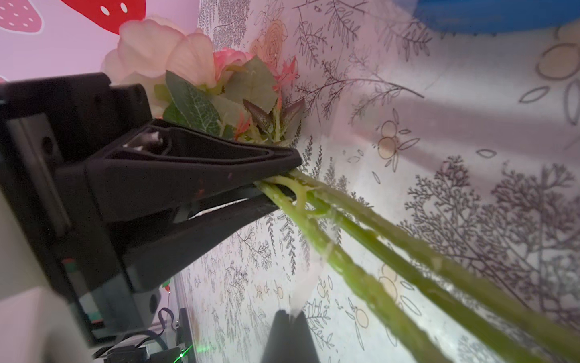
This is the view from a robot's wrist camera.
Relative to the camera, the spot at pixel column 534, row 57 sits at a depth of 8 cm.
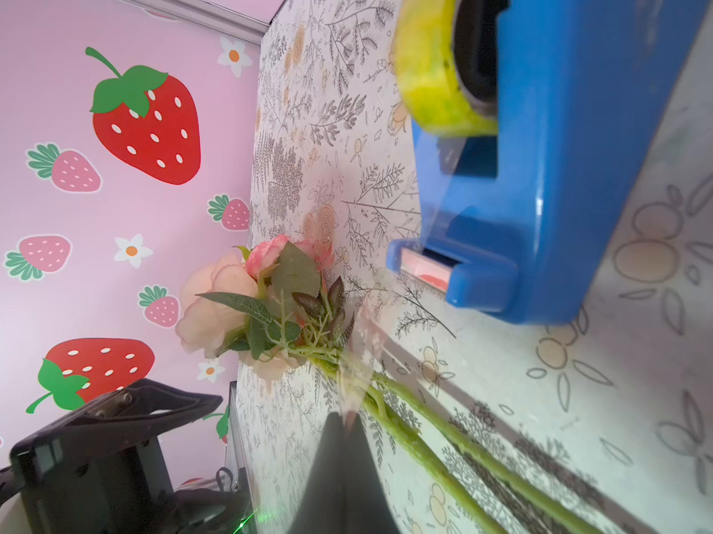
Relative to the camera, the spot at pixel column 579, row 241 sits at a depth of 8 cm.
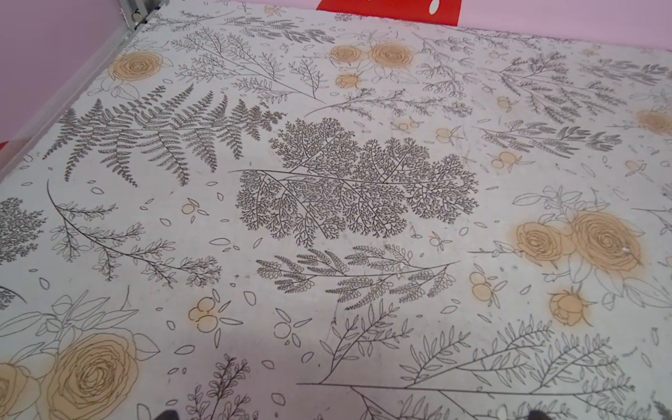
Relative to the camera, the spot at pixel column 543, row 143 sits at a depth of 24 cm.
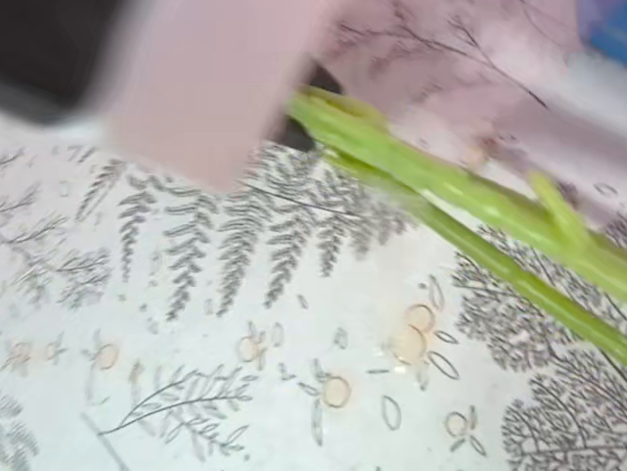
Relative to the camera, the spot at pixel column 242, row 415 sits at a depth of 20 cm.
